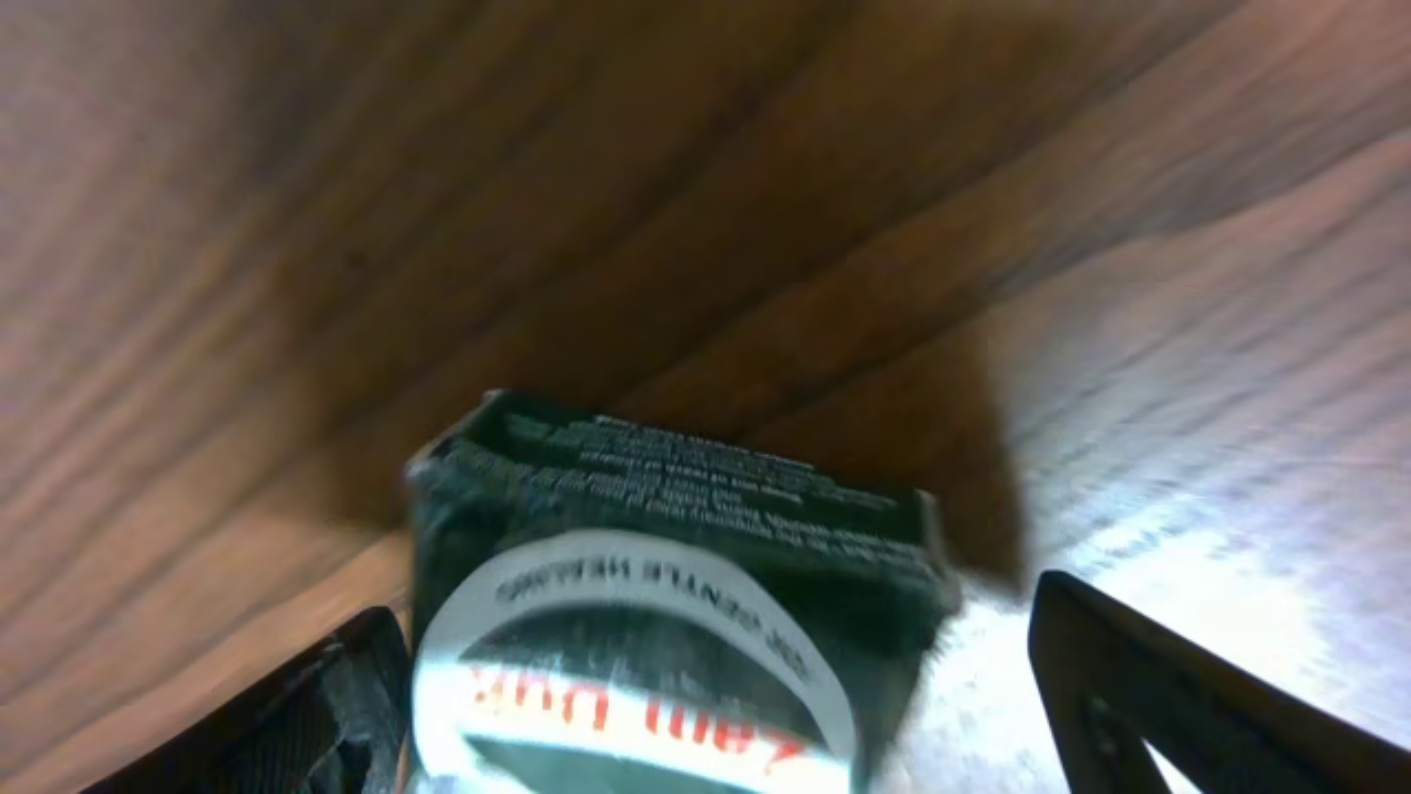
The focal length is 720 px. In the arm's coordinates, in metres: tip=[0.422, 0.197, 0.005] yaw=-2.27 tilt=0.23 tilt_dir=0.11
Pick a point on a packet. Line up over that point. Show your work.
Packet: at (684, 598)
Spot straight below the gripper: (697, 656)
Offset right in the image ≈ 0.001 m
Offset up in the image ≈ 0.016 m
Image right, in the arm's axes = (cos(yaw), sin(yaw)) = (cos(-2.27), sin(-2.27)) = (-0.644, -0.765)
Image up, in the arm's axes = (-sin(yaw), cos(yaw)) = (0.765, -0.644)
Move = offset right * image right + offset up * image up = 0.001 * (-0.644, -0.765) + 0.016 * (0.765, -0.644) = (0.012, -0.011) m
New position = tip + move = (0.422, 0.197) + (0.012, -0.011) = (0.434, 0.186) m
Distance to move = sqrt(0.012^2 + (-0.011)^2) = 0.016 m
Lined up before moving (within 0.02 m)? 0.016 < 0.02, so yes
